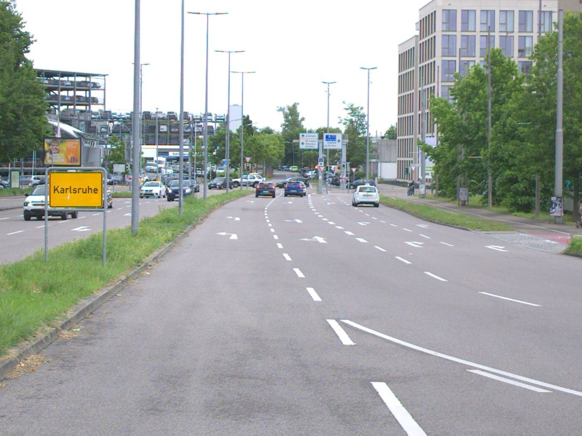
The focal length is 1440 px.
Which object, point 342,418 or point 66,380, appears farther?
point 66,380

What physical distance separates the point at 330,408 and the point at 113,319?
7104 millimetres

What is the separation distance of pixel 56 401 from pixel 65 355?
9.56 ft

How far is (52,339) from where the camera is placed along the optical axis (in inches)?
540

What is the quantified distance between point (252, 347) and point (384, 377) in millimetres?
2514

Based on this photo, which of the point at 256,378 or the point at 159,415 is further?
the point at 256,378

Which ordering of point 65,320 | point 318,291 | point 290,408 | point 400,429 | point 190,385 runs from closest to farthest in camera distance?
1. point 400,429
2. point 290,408
3. point 190,385
4. point 65,320
5. point 318,291

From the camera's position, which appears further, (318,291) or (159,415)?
(318,291)

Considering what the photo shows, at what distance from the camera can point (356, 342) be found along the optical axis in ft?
50.7

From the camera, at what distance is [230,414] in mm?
10182

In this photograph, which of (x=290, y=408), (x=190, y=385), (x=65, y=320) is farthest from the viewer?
(x=65, y=320)

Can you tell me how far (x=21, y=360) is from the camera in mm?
12145

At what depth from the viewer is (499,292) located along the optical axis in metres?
25.3

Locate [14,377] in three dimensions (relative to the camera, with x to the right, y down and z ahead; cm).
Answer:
(-220, 126, 1142)

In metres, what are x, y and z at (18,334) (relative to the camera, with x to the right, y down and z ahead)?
(-2.50, 1.07, 13.14)

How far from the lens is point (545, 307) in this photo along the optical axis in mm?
22065

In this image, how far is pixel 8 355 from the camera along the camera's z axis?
11742 mm

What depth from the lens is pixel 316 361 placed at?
13770 millimetres

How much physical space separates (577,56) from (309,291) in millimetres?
48015

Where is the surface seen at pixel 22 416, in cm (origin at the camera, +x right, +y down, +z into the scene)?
(-186, 137, 993)

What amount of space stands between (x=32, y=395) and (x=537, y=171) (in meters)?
61.6

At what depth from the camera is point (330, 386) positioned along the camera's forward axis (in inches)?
466

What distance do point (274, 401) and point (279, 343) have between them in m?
4.40
